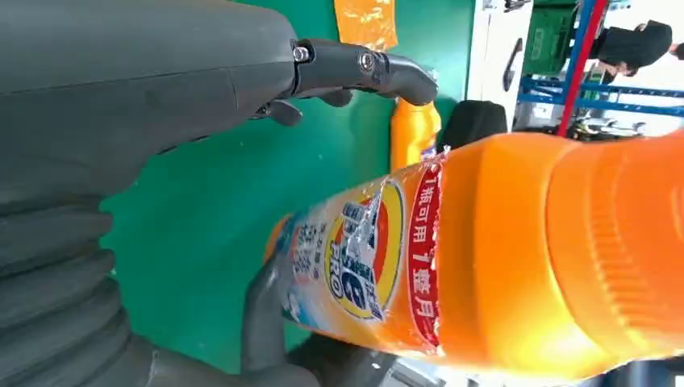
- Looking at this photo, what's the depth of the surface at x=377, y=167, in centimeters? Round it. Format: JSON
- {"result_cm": 53}
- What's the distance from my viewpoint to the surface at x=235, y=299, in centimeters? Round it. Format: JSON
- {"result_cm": 36}
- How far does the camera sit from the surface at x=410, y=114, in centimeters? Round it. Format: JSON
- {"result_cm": 49}
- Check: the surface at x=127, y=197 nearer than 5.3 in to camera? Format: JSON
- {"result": false}
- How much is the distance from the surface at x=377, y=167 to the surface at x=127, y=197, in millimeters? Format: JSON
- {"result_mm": 351}
